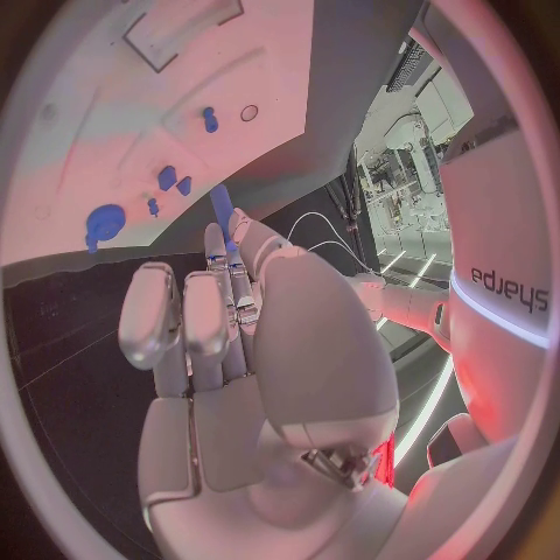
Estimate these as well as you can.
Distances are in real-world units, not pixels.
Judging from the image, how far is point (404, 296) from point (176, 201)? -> About 54.0 centimetres.
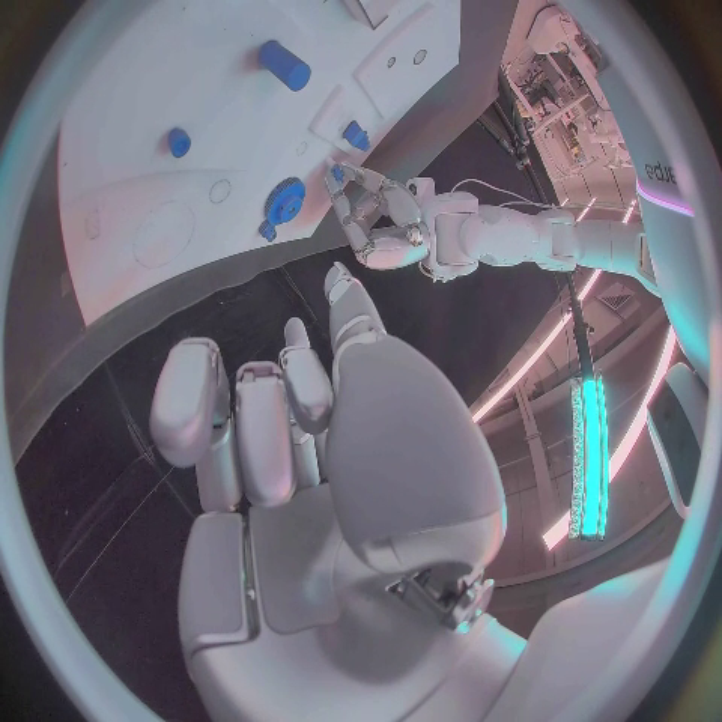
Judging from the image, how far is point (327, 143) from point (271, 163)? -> About 7.9 centimetres.
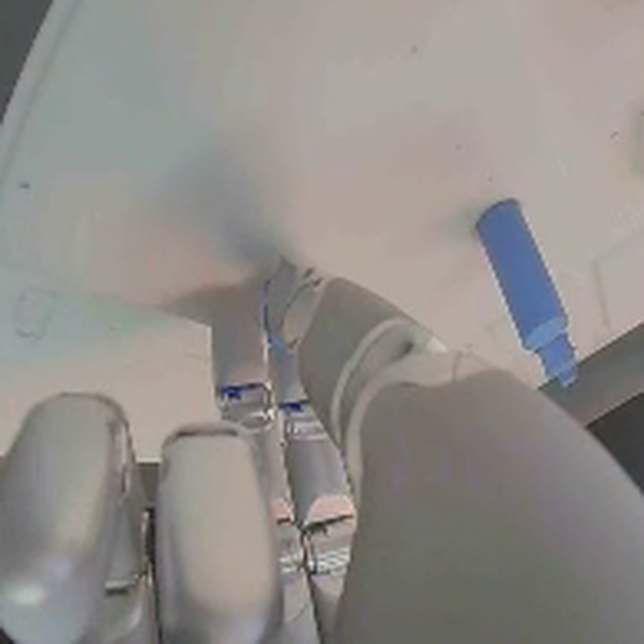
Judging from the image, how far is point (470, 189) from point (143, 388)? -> About 14.0 centimetres.
